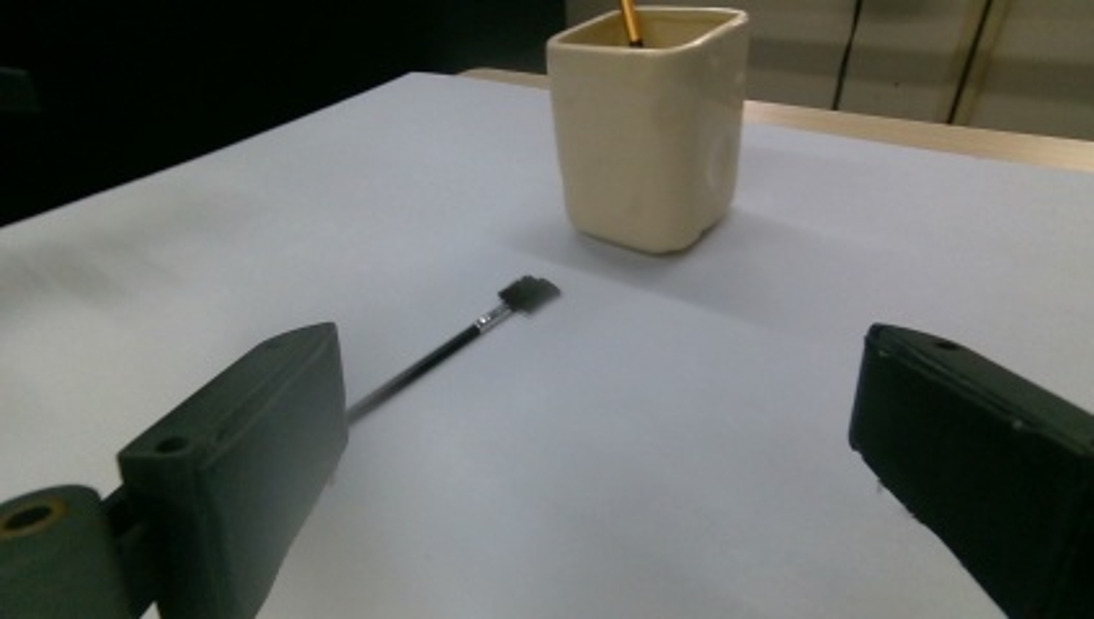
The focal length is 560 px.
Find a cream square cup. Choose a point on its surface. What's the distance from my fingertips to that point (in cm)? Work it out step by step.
Where the fingertips would meet: pixel (590, 340), depth ≈ 11.2 cm
Cream square cup: pixel (648, 101), depth ≈ 25.2 cm
Forward = object depth − fingertip depth = 25.2 − 11.2 = 14.0 cm
Right of the fingertips ≈ 3.7 cm
Down from the fingertips ≈ -9.9 cm
Straight-line distance = √(forward² + right² + down²) = √(14.0² + 3.7² + (-9.9)²) = 17.5 cm
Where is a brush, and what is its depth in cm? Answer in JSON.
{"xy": [530, 290], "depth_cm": 29.9}
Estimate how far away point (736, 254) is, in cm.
30.4
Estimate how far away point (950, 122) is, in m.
1.249
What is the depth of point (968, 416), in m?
0.070
